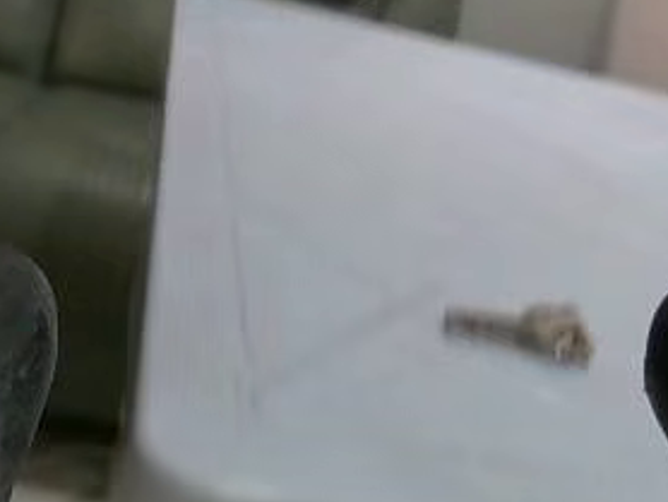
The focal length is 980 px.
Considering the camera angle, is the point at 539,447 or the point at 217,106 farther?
the point at 217,106

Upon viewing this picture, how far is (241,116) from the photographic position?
1.872 feet

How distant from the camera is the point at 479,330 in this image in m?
0.387

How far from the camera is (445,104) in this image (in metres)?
0.734

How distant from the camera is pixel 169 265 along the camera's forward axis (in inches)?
14.54

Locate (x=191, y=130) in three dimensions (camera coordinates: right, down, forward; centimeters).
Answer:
(-7.7, -6.5, 52.3)

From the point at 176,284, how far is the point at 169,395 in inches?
2.95

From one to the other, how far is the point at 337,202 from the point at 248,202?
5.2cm

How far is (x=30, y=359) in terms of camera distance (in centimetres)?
9.2

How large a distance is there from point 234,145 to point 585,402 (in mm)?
246

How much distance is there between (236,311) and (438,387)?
76mm

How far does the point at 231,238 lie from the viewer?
407mm

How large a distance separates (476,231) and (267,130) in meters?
0.140

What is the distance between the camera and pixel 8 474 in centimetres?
9.0

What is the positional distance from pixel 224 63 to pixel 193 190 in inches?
9.78

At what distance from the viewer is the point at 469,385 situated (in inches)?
13.67

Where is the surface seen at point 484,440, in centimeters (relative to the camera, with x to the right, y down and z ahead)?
(4.8, 6.0, 31.5)

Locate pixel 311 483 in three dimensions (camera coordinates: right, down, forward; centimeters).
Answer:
(-0.6, 6.2, 26.4)

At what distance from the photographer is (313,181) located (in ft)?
1.645
